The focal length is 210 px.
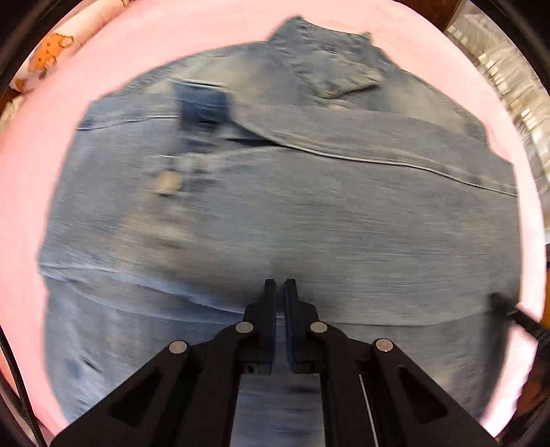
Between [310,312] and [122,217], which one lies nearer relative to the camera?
[310,312]

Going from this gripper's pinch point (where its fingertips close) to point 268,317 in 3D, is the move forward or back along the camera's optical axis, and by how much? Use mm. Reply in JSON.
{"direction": "back", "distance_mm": 47}

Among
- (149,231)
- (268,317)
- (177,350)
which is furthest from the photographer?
(149,231)

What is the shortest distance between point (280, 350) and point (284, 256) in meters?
0.051

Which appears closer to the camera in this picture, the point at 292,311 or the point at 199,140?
the point at 292,311

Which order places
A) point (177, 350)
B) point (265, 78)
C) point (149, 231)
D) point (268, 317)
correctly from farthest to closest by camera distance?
point (265, 78) > point (149, 231) > point (268, 317) > point (177, 350)

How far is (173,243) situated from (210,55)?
0.198 m

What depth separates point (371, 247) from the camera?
0.117 m

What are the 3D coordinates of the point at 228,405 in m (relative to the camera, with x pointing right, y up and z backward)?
(-0.012, -0.046, -0.041)

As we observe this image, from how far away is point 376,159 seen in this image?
0.131m

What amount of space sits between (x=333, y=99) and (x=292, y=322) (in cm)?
16.6

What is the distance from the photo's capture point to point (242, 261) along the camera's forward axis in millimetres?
111

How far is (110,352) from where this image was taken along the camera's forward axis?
92 mm

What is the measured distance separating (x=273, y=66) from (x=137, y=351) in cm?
25.2

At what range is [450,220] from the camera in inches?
4.93

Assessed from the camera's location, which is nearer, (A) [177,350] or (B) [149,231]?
(A) [177,350]

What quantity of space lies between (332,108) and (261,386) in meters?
0.197

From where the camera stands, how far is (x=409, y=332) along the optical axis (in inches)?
4.22

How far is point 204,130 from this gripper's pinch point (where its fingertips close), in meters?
0.117

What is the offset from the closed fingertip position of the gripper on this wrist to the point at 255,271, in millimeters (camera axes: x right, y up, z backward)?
(-9, 14, 20)

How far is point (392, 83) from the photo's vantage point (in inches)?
6.29

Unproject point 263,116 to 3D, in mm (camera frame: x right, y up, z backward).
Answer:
(-7, 82, -136)

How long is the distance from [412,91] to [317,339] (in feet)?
0.845

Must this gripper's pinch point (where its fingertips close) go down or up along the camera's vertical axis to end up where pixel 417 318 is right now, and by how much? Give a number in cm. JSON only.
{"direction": "down", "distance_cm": 2.4}

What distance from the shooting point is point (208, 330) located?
101 mm

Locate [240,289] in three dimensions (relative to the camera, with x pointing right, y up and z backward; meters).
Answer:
(-0.018, -0.030, -0.108)

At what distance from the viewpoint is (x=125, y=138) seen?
13.0cm
